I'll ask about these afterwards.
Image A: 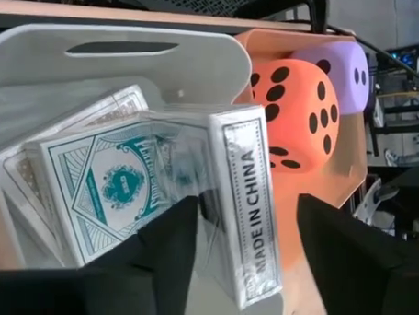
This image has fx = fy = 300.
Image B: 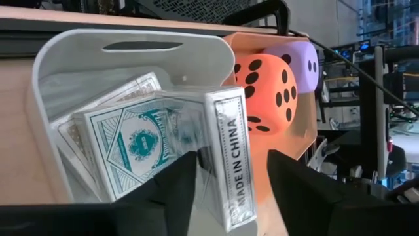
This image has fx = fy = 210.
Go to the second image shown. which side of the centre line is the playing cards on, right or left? Left.
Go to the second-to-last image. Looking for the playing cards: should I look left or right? Left.
